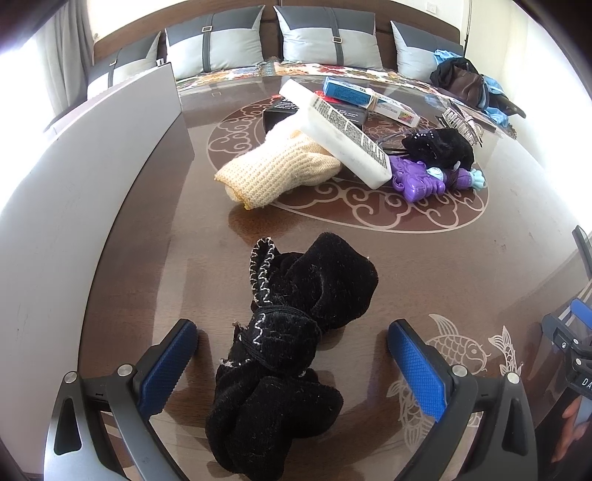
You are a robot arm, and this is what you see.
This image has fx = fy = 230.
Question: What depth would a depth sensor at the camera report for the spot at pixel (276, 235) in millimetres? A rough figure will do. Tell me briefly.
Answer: Around 150 mm.

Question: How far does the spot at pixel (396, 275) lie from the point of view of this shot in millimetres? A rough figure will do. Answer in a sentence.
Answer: It's 133 mm away.

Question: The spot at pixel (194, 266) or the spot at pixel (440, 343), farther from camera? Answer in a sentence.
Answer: The spot at pixel (194, 266), it's more distant.

